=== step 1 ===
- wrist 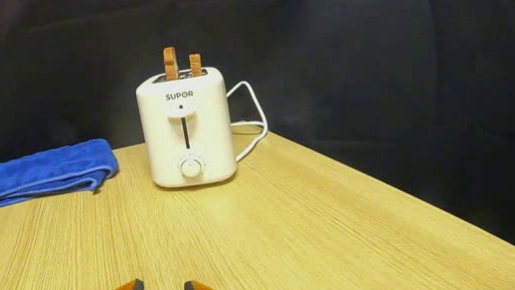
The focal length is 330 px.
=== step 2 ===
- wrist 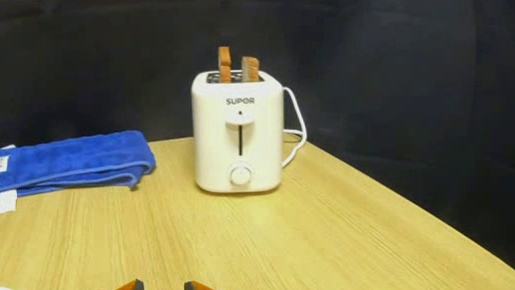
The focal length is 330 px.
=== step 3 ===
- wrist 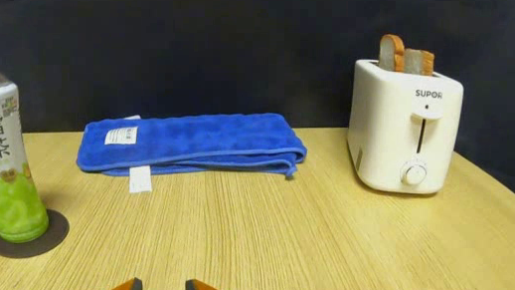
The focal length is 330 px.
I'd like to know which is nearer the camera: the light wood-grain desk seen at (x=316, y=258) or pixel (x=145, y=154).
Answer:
light wood-grain desk seen at (x=316, y=258)
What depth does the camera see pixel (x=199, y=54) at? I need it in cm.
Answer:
57.6
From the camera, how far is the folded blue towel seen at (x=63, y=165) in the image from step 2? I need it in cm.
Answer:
48.8
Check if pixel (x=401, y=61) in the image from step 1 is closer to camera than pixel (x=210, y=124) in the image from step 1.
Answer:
nope
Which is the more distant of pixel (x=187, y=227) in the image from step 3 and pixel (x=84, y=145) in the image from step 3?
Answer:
pixel (x=84, y=145) in the image from step 3
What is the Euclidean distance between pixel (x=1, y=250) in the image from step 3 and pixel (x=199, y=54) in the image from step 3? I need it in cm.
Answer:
49.5
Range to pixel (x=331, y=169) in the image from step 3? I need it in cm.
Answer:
50.8
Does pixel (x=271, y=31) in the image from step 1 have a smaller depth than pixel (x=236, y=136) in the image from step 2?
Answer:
nope
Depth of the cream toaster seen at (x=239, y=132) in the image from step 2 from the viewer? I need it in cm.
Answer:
43.0
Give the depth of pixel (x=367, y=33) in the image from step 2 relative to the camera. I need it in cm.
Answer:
67.6
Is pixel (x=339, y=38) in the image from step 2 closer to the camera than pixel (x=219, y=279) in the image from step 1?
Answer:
nope
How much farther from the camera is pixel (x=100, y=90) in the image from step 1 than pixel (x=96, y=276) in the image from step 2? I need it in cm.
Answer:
32.8
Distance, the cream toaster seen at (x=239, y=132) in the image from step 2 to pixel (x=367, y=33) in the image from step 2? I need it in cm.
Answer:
46.6
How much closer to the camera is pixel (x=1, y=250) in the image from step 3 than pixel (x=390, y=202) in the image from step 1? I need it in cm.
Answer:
12.9
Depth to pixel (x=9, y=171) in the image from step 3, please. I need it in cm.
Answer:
22.9
